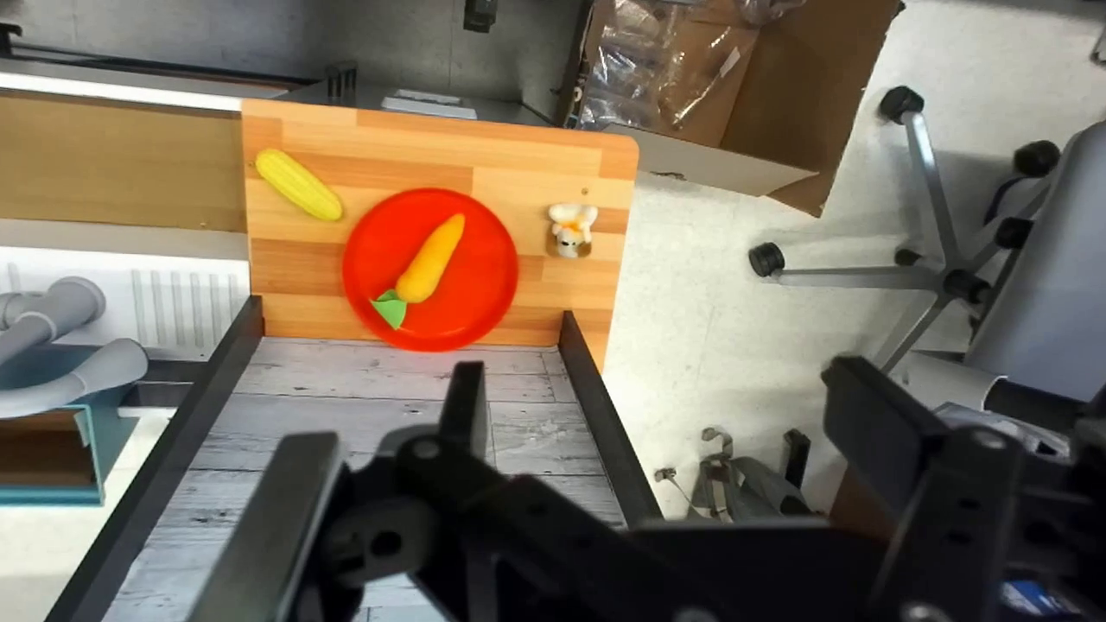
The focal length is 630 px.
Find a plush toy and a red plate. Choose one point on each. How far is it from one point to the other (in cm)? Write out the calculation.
Plush toy: pixel (574, 217), depth ≈ 63.0 cm
Red plate: pixel (462, 312), depth ≈ 68.8 cm
Offset across the image ≈ 15.2 cm
Depth offset = 68.8 - 63.0 = 5.8 cm
Distance = √(offset across the image² + depth offset²) = √(15.2² + 5.8²) = 16.3 cm
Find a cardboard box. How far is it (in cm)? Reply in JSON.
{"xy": [827, 41], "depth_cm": 96.3}
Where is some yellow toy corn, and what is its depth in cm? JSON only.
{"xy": [289, 178], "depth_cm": 59.7}
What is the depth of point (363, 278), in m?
0.664
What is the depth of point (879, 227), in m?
1.333
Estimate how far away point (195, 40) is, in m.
1.049
